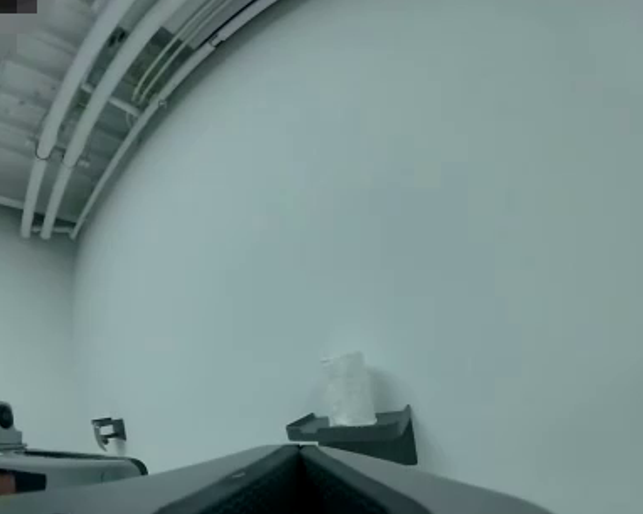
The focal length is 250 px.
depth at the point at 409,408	0.341 m
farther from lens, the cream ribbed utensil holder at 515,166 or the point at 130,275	Cream ribbed utensil holder not found
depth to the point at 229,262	0.629 m
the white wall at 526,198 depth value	0.356 m
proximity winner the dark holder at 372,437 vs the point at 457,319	The dark holder at 372,437
